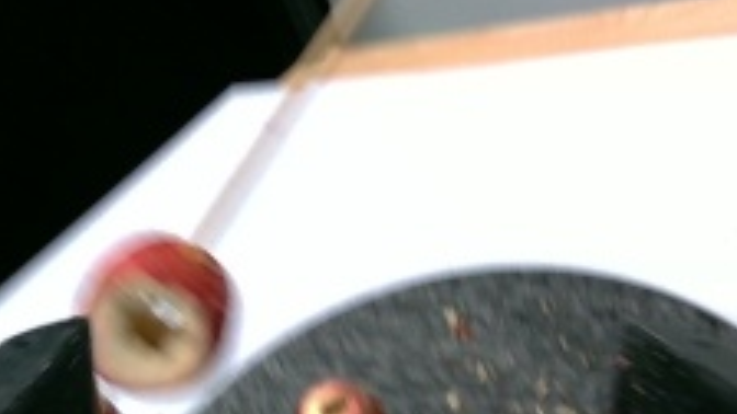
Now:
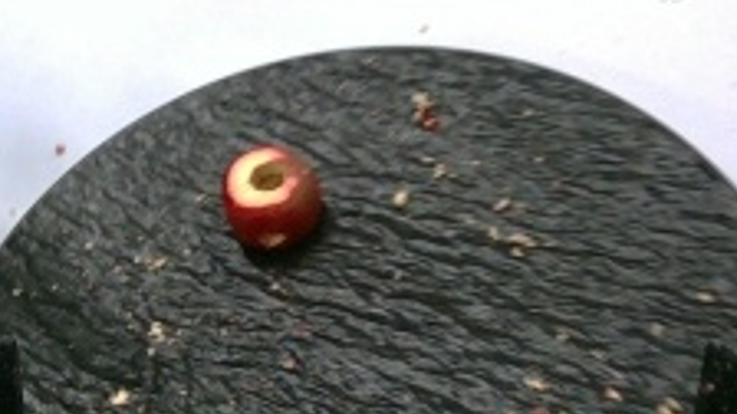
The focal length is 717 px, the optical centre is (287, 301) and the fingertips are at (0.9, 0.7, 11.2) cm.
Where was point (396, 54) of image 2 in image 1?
[422, 282]
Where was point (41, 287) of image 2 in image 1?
out of view
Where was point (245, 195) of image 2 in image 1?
out of view
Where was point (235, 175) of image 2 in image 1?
[306, 412]
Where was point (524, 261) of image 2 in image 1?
out of view
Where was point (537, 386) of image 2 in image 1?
out of view
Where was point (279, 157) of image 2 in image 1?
[338, 387]
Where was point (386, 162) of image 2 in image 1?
[435, 375]
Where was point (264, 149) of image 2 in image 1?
[326, 384]
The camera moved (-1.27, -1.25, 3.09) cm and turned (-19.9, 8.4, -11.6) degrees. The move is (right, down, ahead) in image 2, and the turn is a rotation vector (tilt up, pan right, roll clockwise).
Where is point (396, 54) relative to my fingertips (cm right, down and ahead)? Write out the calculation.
Same point in image 1: (422, 282)
Lens distortion: small
Without the rotation = (422, 282) rotated by (19.9, -8.4, 11.6) degrees = (348, 43)
Shift in x = 348 − 396 = -48 px
Pixels from centre = 348 − 287 = 61 px
Depth = (focal length × move right − pixels from centre × move ahead) ÷ shift = (717 × (-1.27) − 61 × 3.09) ÷ (-48) = (-910.59 − 188.49) ÷ (-48) = -1099.08 ÷ (-48) = 22.9 cm
Right of the camera = (x − centre x) × depth ÷ focal length = (396 − 287) × 22.9 ÷ 717 = 3.5 cm
Down from the camera = (y − centre y) × depth ÷ focal length = (54 − 301) × 22.9 ÷ 717 = -7.9 cm
Offset = (right, down, depth) − fingertips = (3.5, -7.9, 22.9) − (0.9, 0.7, 11.2) = (2.6, -8.6, 11.7) cm
Would the fingertips close on that exact spot? no
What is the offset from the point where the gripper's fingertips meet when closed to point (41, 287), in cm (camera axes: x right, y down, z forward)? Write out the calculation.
Same point in image 1: out of view, so can't triangulate
Estimated depth ≈ 21.0 cm
Right of the camera = (x − centre x) × depth ÷ focal length = (41 − 287) × 21.0 ÷ 717 = -7.2 cm
Down from the camera = (y − centre y) × depth ÷ focal length = (287 − 301) × 21.0 ÷ 717 = -0.4 cm
Offset = (right, down, depth) − fingertips = (-7.2, -0.4, 21.0) − (0.9, 0.7, 11.2) = (-8.1, -1.1, 9.8) cm
Would the fingertips close on that exact spot? no
